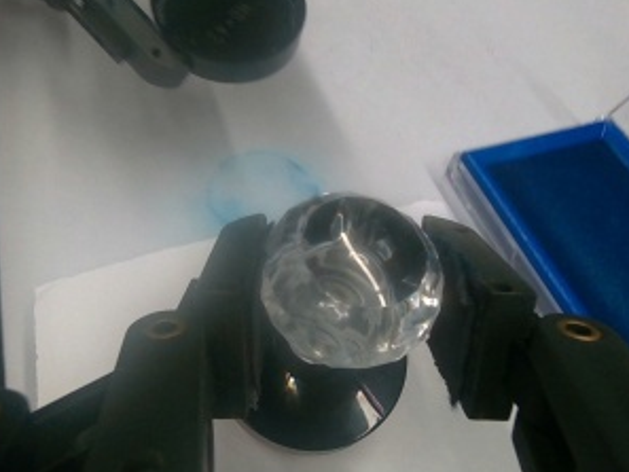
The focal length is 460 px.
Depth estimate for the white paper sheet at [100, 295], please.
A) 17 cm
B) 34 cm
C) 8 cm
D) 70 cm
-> A
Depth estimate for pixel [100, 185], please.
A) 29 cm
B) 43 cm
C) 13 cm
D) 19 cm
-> D
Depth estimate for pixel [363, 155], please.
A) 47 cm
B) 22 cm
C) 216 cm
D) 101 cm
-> B
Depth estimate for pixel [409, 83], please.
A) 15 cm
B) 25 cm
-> B
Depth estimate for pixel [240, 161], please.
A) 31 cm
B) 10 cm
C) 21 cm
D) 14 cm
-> C
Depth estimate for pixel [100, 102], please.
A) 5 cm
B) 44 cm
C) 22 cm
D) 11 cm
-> C
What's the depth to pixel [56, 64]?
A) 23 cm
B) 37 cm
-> A
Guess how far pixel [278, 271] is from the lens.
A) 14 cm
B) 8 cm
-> B
